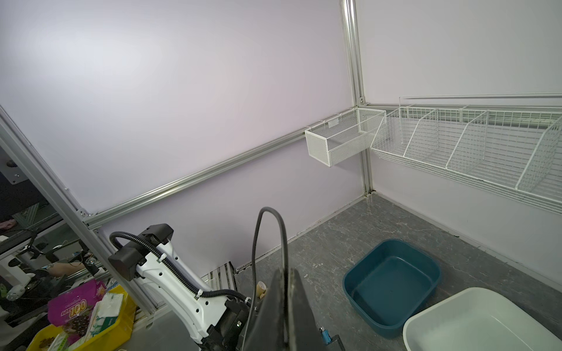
[INFO] sensor-to-point at (136, 148) distance (cm): 58.3
[INFO] the point at (174, 170) depth (from camera) (cm): 64.0
[INFO] measured distance the point at (165, 286) to the point at (416, 132) (cm): 79.4
